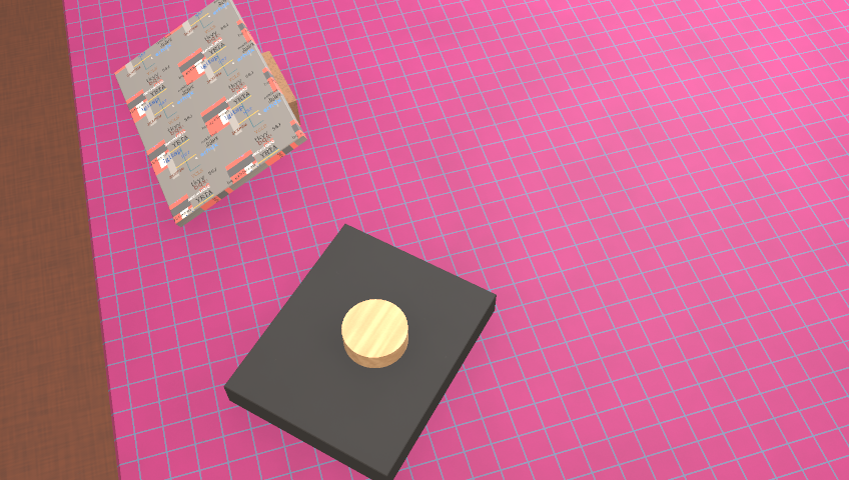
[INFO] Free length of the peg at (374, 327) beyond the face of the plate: 14 millimetres
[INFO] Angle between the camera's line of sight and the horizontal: 56 deg
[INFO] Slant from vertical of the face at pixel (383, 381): 90 deg
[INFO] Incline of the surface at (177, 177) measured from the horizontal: 23 deg
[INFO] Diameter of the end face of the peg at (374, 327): 41 millimetres
